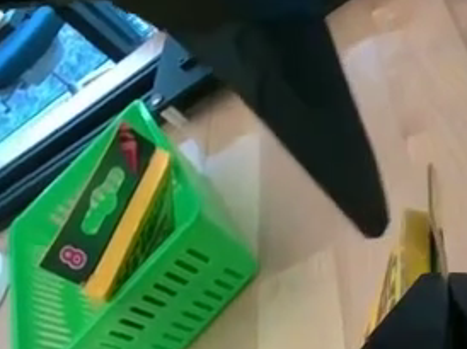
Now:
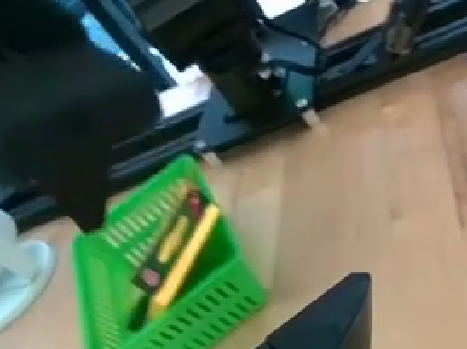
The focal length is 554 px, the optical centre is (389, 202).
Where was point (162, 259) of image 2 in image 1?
[90, 230]
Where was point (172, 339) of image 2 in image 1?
[132, 339]
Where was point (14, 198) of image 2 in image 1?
out of view
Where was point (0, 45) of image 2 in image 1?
moved
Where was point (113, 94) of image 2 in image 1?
moved
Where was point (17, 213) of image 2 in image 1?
out of view
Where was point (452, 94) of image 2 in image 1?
out of view
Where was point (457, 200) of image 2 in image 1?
out of view
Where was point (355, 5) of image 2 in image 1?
out of view
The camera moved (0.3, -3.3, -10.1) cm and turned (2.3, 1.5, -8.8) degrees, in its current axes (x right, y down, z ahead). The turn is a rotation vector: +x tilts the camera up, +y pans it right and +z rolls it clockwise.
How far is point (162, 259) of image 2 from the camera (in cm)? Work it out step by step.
Match in image 1: (90, 230)
Lens distortion: small
Corrected for the turn = (90, 230) rotated by (-2.3, -1.5, 8.8) degrees = (68, 205)
Disparity in x = 68 - 162 = -94 px
Pixels from centre = 68 - 389 = -321 px
Depth = (focal length * move right - pixels from centre * move ahead) / disparity = (554 * 0.3 - (-321) * (-10.1)) / (-94) = (166.2 - 3242.1) / (-94) = -3075.9 / (-94) = 32.7 cm
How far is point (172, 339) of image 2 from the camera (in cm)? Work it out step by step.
Match in image 1: (132, 339)
Lens distortion: small
Corrected for the turn = (132, 339) rotated by (-2.3, -1.5, 8.8) degrees = (91, 322)
Disparity in x = 91 - 172 = -81 px
Pixels from centre = 91 - 389 = -298 px
Depth = (focal length * move right - pixels from centre * move ahead) / disparity = (554 * 0.3 - (-298) * (-10.1)) / (-81) = (166.2 - 3009.8) / (-81) = -2843.6 / (-81) = 35.1 cm
